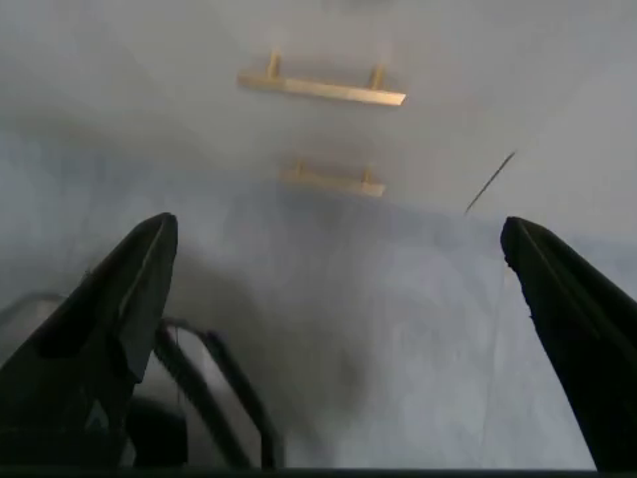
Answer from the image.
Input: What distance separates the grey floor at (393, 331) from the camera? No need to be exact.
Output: I'd estimate 70 cm.
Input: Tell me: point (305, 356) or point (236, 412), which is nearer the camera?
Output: Looks like point (236, 412).
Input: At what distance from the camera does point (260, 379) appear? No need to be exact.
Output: Somewhere near 71 cm.
